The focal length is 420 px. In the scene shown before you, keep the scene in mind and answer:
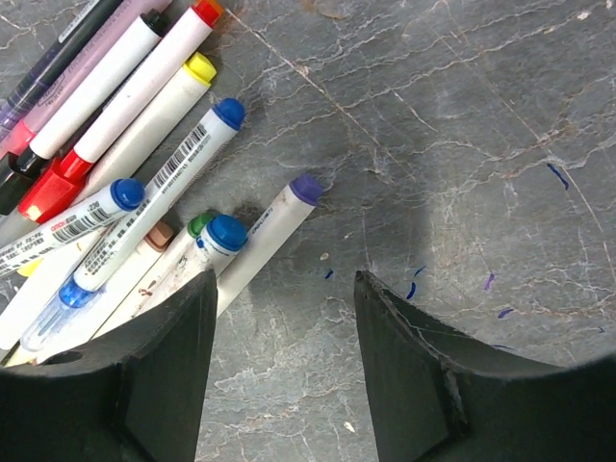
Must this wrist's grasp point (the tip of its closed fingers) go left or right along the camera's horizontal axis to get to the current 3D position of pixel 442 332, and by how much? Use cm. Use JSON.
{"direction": "right", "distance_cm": 3.7}

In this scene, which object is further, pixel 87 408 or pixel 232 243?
pixel 232 243

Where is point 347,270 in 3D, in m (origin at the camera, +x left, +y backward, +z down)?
(-0.015, -0.161, 0.015)

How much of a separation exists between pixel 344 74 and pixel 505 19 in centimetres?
5.4

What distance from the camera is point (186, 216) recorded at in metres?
0.167

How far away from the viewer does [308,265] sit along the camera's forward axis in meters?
0.163

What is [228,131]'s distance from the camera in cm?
14.6

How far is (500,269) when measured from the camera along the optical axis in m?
0.152

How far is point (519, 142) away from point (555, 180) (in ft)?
0.058

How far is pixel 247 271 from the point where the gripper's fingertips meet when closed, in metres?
0.018

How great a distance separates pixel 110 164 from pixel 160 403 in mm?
104

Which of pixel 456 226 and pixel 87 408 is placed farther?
pixel 456 226

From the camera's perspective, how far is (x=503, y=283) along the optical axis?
15.3 cm

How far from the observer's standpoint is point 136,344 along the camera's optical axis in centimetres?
8.0

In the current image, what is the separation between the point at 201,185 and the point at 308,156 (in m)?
0.044

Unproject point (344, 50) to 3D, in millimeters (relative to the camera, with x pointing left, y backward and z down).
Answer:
(-12, -145, -63)

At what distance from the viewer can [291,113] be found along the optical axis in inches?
6.00

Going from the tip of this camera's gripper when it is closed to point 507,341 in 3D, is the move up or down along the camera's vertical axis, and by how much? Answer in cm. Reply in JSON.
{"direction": "down", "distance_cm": 2.4}

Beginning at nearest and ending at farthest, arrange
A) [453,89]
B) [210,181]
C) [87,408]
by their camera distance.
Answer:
1. [87,408]
2. [453,89]
3. [210,181]

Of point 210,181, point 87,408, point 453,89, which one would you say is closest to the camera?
point 87,408

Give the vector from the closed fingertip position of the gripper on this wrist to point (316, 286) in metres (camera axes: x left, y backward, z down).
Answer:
(-0.011, -0.015, 0.005)

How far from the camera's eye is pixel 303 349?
0.561ft

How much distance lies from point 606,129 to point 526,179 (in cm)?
2.8

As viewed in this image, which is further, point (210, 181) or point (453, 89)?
point (210, 181)

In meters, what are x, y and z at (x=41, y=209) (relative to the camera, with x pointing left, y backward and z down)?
(0.101, -0.153, -0.008)

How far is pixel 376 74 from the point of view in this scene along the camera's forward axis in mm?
145

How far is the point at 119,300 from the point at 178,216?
42 millimetres
